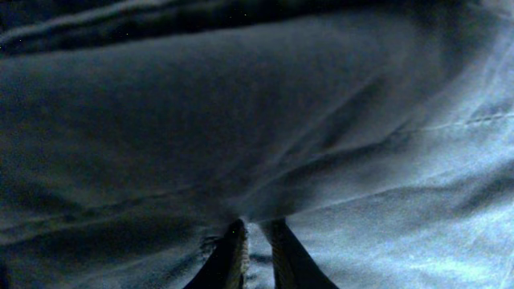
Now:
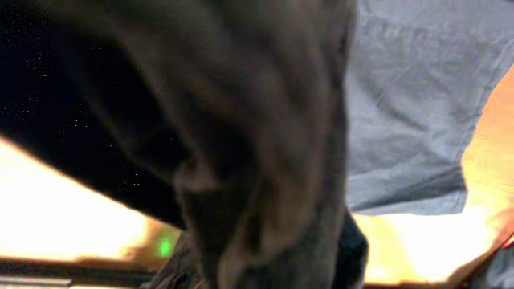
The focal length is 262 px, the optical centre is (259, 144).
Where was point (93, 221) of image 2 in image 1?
out of view
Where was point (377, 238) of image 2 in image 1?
out of view
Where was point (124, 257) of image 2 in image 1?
out of view
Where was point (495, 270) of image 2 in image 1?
out of view
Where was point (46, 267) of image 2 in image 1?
out of view
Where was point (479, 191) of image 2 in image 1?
out of view
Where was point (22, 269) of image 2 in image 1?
out of view
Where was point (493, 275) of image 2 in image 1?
out of view
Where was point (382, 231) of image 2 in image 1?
out of view
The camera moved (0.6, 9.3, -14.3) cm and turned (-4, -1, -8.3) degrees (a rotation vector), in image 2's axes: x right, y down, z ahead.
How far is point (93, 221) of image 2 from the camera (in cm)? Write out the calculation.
Match in image 1: out of view, so can't triangulate
Depth ≈ 29.7 cm
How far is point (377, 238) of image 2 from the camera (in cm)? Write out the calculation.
Match in image 1: out of view, so can't triangulate
Depth ≈ 39.3 cm
